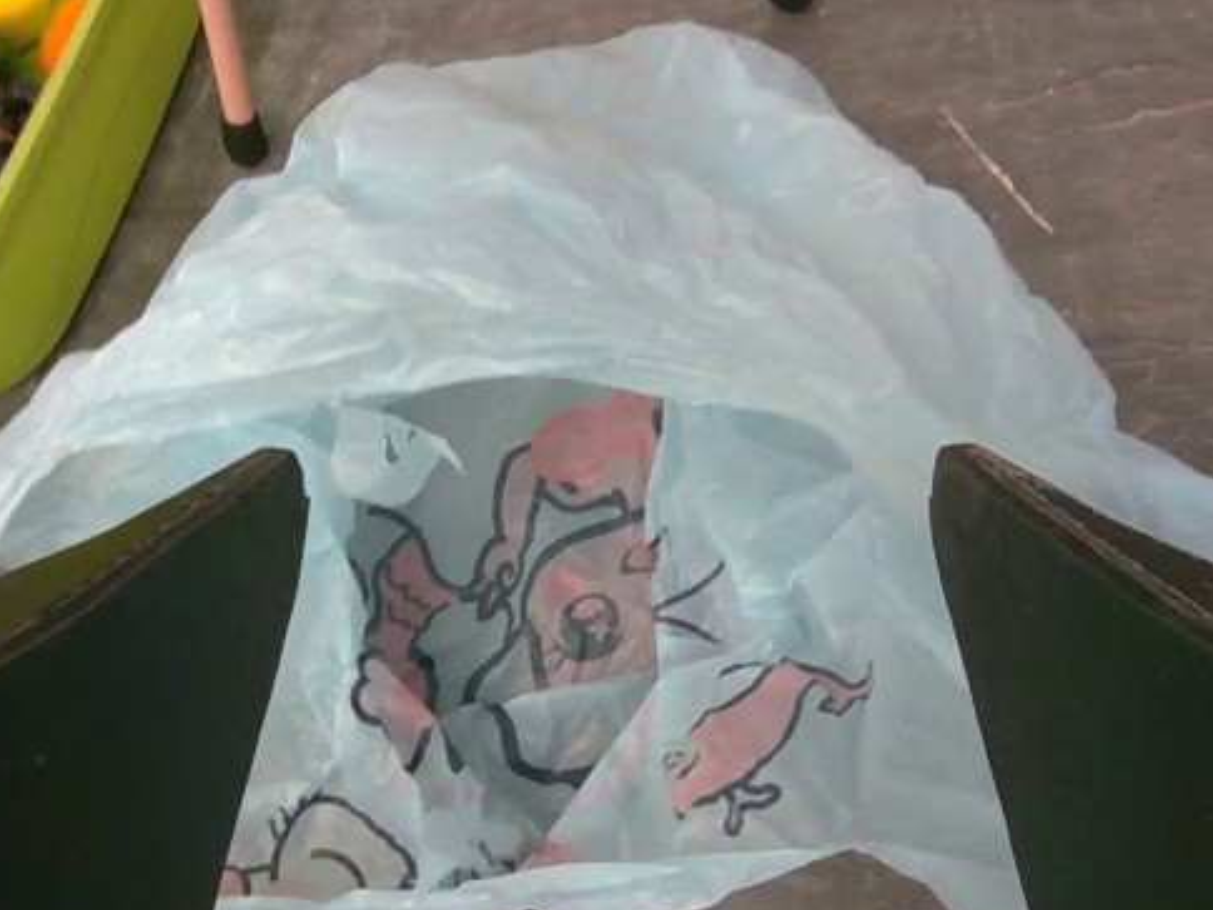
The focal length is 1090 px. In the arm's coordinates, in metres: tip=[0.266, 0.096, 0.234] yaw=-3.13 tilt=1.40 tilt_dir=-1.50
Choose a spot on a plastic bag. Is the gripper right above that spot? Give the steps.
Plastic bag: at (612, 327)
Spot straight below the gripper: (790, 673)
Offset right in the image ≈ -0.020 m
Offset up in the image ≈ 0.058 m
Image right, in the arm's axes = (cos(yaw), sin(yaw)) = (cos(-3.13), sin(-3.13)) = (-1.000, -0.012)
Image up, in the arm's axes = (-sin(yaw), cos(yaw)) = (0.012, -1.000)
Move = offset right × image right + offset up × image up = -0.020 × (-1.000, -0.012) + 0.058 × (0.012, -1.000) = (0.021, -0.058) m
Goal = tip + move = (0.266, 0.096) + (0.021, -0.058) = (0.287, 0.038) m
Length of the move = √(0.021² + (-0.058)²) = 0.062 m
Lined up (within 0.02 m)? 0.062 ≥ 0.02, so no
